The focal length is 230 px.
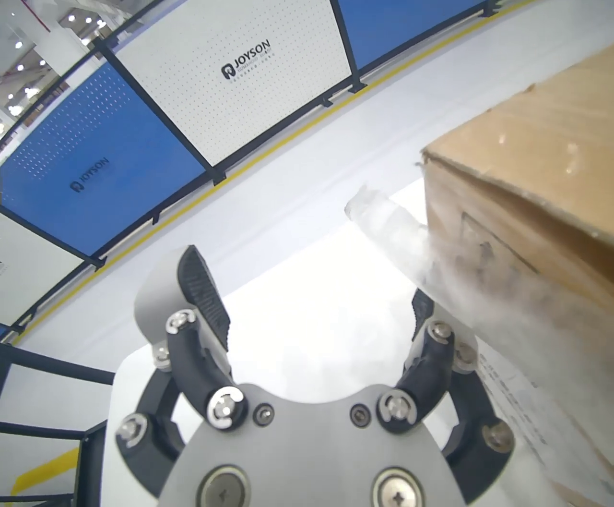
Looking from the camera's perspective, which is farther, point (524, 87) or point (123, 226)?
point (123, 226)

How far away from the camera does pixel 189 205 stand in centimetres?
205.6

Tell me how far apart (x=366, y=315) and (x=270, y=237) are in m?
1.21

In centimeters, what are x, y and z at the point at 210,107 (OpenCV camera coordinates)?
(-80.2, -114.8, 174.9)

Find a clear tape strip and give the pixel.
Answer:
(384, 226)

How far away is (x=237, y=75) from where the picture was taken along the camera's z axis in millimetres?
1675

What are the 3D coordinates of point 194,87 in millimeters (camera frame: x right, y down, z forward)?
(-880, -1229, 1627)

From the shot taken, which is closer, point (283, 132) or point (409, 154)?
point (409, 154)

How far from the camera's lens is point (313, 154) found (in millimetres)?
1699

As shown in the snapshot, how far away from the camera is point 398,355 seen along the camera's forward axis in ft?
0.65

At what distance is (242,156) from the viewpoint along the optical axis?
82.17 inches

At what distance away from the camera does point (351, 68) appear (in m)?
1.92

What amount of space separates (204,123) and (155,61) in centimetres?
47.7

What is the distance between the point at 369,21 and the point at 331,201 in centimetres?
164.2

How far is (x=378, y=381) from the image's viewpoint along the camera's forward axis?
19.4 centimetres

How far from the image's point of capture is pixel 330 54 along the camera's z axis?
5.896ft

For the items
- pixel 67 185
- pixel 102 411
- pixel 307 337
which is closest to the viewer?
pixel 307 337

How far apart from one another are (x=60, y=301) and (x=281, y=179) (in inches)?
97.05
